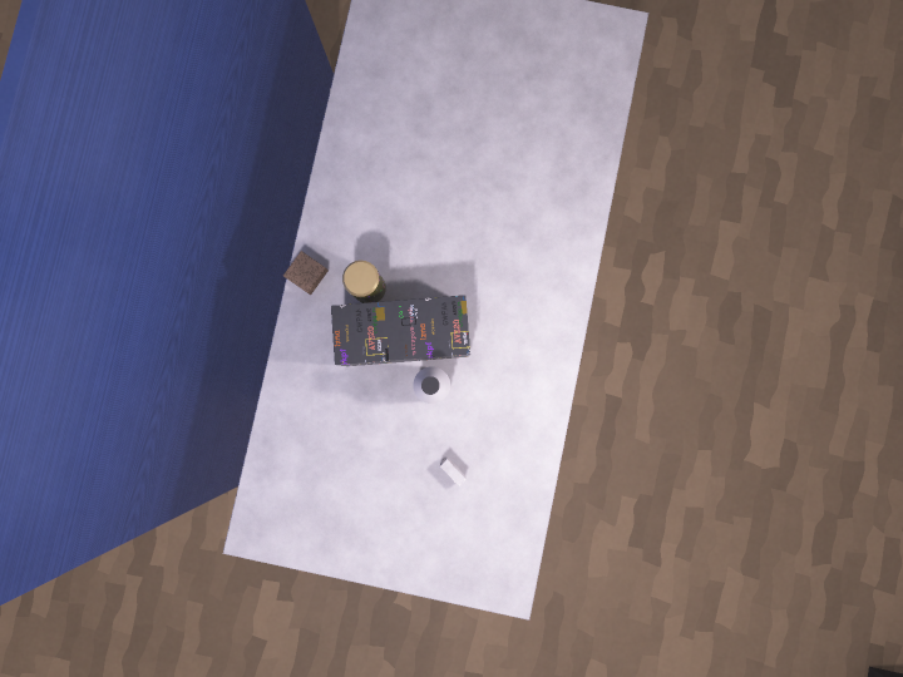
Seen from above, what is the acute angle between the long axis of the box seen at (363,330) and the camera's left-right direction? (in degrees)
5 deg.

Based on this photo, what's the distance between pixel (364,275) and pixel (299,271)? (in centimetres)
16.9 cm.

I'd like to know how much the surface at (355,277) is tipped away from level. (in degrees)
0 deg.

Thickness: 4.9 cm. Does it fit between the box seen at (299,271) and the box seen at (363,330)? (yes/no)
Yes.

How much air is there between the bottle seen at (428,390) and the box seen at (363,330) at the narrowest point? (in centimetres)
1.7 cm.

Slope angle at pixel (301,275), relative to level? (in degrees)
0 deg.

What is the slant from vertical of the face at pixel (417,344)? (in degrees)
90 deg.

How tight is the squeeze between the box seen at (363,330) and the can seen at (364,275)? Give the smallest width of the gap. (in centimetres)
1.3 cm.

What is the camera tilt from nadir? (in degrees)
4 deg.

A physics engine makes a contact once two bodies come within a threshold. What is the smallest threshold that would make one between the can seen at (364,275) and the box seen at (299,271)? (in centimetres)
5.6 cm.

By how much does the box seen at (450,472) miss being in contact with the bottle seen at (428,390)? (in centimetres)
11.1 cm.

